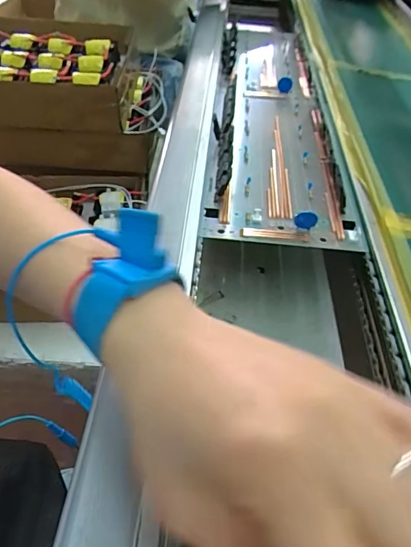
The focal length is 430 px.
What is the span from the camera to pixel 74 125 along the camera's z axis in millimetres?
638

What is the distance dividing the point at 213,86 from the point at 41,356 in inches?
16.80

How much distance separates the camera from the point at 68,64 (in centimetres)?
65.0

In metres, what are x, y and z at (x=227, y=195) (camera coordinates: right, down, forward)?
(0.020, -0.071, 0.394)

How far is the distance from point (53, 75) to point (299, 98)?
0.347 metres

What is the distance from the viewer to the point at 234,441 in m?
0.119

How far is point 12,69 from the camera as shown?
615mm

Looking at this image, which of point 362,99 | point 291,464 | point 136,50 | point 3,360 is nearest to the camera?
point 291,464

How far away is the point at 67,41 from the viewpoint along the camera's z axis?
0.705 meters

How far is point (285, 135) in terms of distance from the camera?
50.3 cm

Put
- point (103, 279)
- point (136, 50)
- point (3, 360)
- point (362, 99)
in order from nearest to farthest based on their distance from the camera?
point (103, 279) → point (3, 360) → point (362, 99) → point (136, 50)

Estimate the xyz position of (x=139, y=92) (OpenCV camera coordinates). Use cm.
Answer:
(-11.4, -31.5, 75.0)

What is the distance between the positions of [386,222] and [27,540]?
0.371 meters

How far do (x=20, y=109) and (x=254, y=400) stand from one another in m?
0.631

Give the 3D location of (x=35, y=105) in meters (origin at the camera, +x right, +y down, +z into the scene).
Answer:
(-0.242, -0.239, 0.615)

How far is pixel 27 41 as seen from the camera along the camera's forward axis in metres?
0.709

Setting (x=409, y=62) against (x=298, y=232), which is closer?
(x=298, y=232)

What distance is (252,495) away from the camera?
0.378ft

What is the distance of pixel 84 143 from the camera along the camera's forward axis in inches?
26.23

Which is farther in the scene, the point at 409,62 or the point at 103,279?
the point at 409,62

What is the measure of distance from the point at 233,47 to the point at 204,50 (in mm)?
47

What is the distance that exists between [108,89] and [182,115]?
0.540 ft

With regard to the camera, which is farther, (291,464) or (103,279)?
(103,279)
